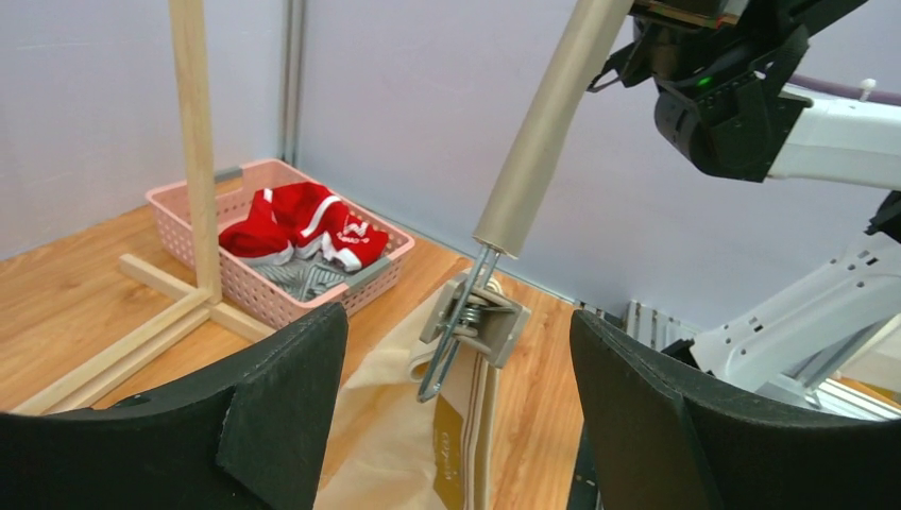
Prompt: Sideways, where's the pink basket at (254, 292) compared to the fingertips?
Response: Left 9.4 inches

